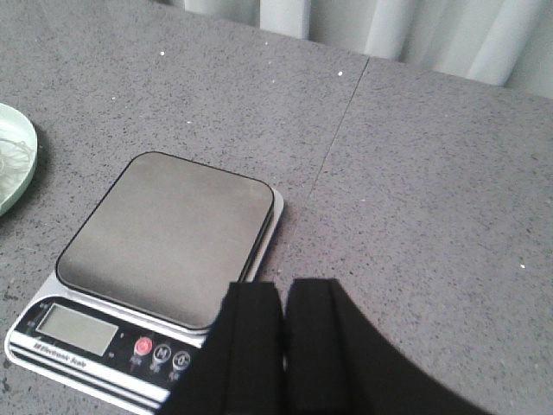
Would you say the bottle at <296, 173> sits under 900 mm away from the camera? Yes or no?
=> not visible
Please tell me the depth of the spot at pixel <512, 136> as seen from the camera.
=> roughly 480 mm
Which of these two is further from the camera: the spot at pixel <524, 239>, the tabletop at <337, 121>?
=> the tabletop at <337, 121>
